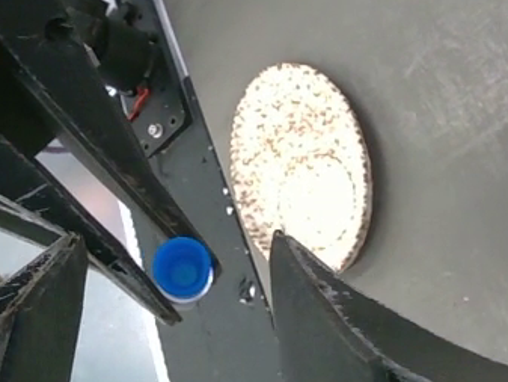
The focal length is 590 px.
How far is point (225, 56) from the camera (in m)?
0.52
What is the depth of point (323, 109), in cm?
41.8
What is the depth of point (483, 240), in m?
0.33
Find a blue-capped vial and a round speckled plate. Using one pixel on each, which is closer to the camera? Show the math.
Blue-capped vial: pixel (181, 260), depth ≈ 13.2 cm
Round speckled plate: pixel (299, 150), depth ≈ 42.7 cm
Depths: 13.2 < 42.7
Answer: blue-capped vial
